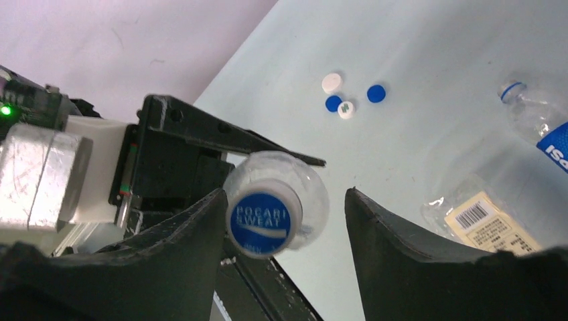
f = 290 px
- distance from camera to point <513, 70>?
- 410 millimetres
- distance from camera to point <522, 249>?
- 274 millimetres
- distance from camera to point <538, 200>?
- 346 millimetres
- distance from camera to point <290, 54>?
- 646 millimetres
